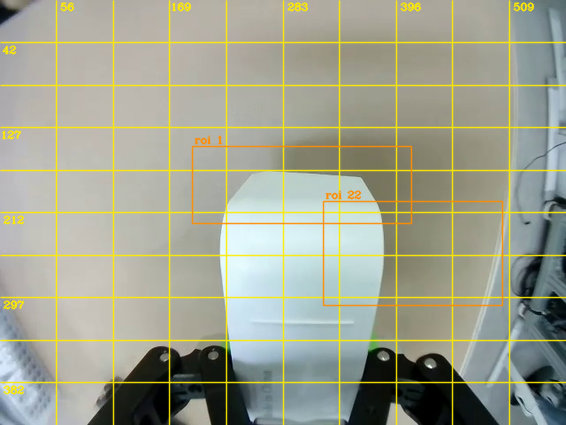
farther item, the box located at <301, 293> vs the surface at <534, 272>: The surface at <534, 272>
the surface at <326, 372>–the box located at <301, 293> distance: 0.030 m
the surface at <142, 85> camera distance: 0.167 m
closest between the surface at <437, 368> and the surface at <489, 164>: The surface at <437, 368>
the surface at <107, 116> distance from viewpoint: 0.175 m
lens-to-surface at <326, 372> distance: 0.090 m
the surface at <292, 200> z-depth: 0.083 m
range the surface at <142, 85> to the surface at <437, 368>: 0.203 m
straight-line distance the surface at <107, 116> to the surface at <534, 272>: 1.604 m
